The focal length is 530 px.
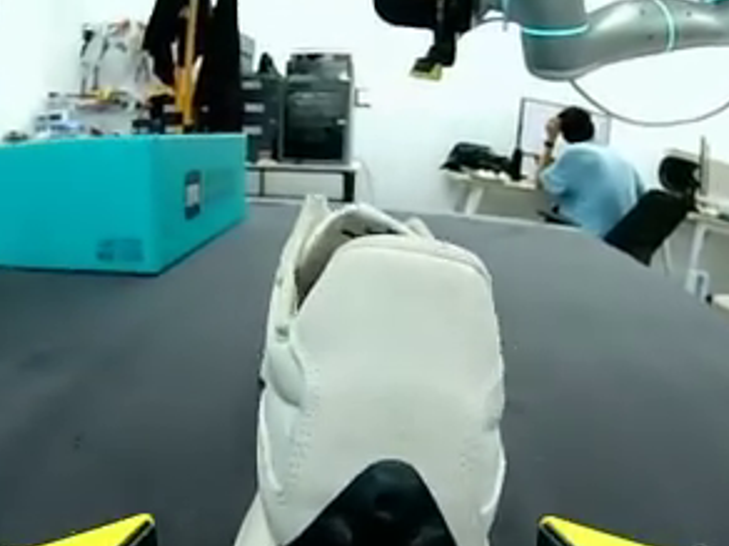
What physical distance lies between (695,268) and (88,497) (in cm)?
349.5

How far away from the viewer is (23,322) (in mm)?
357

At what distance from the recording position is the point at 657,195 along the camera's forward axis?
1.930 m

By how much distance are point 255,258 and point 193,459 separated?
0.394 m

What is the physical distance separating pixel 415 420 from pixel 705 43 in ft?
2.878

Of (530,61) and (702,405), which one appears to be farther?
(530,61)

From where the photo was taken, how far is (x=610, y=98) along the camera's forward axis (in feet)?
9.961

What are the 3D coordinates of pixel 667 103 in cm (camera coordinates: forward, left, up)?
(300.8, -202.8, 118.8)

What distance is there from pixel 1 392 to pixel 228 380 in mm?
143

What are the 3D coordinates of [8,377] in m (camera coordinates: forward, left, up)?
(0.270, 0.222, -0.060)

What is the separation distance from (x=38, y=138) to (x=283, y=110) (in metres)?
1.740

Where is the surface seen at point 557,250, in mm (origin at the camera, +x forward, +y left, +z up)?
(817, -313, 41)

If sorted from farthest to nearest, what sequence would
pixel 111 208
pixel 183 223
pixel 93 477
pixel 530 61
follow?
pixel 530 61
pixel 183 223
pixel 111 208
pixel 93 477

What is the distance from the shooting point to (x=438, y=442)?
114mm

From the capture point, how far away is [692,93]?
117.15 inches

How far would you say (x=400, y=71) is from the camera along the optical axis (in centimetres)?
308.1

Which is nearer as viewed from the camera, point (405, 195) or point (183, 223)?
point (183, 223)

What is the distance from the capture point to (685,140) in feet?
10.025

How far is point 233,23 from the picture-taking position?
2.322m

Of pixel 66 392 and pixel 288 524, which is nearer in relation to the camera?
pixel 288 524

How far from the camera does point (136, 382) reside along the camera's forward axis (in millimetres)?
285

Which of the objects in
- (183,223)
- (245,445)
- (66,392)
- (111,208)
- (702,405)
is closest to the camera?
(245,445)

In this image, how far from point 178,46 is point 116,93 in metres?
1.040
